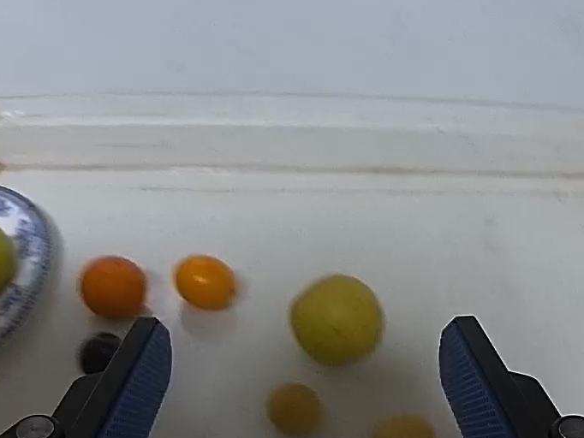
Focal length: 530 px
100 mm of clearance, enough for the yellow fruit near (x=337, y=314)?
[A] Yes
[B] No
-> [A]
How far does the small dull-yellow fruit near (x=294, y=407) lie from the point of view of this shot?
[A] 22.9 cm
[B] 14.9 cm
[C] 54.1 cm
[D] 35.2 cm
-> [A]
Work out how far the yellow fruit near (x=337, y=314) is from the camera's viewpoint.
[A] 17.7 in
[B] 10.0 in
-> [B]
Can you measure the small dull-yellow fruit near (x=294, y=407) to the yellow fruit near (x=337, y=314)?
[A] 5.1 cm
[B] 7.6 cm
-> [A]
